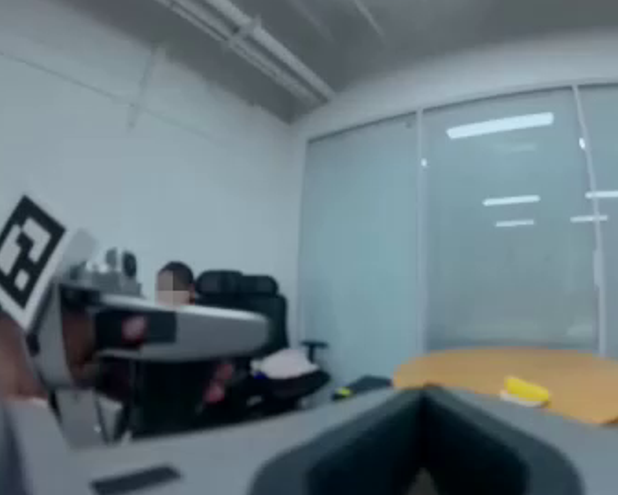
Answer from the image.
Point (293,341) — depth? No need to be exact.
~2.3 m
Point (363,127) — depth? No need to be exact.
~2.1 m
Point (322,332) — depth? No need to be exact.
~2.1 m
